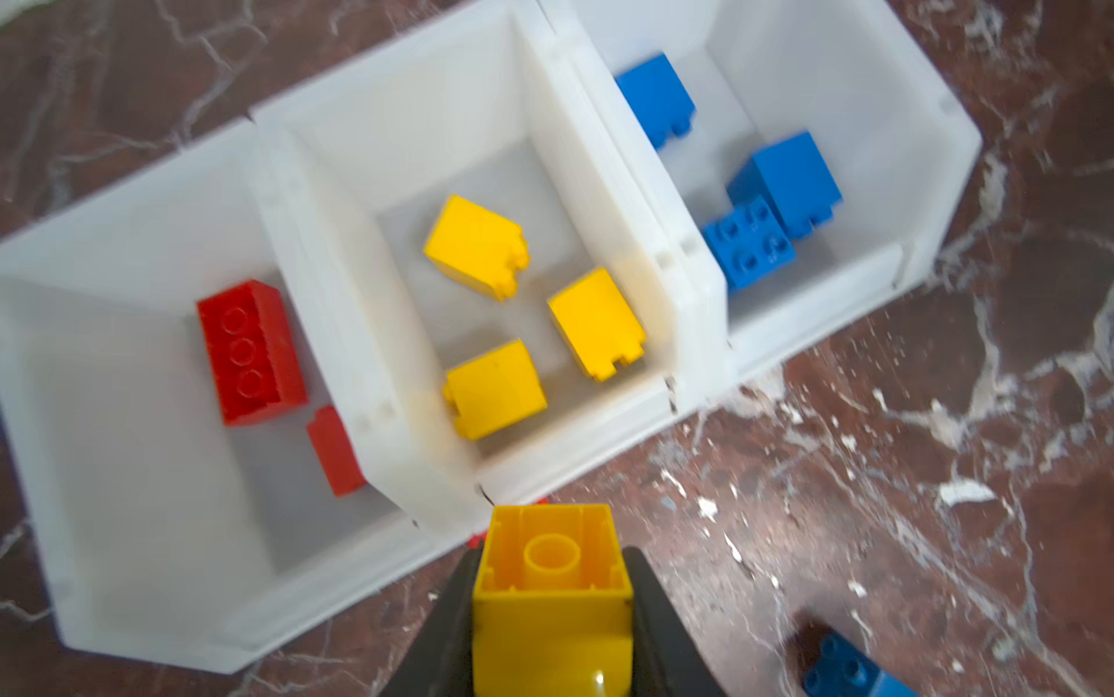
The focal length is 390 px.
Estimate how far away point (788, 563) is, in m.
0.201
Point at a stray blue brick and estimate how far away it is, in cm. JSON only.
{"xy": [659, 100], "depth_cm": 21.5}
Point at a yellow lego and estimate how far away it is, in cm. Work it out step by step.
Position in the image: (551, 593)
Edge pixels: (472, 600), (632, 600)
Size in the image = 632 − 472 = 160 px
Actual size ≈ 3.1 cm
Depth = focal length × actual size / size in the image = 390 × 3.1 / 160 = 7.6 cm
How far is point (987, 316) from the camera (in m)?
0.214
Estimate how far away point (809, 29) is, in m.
0.175
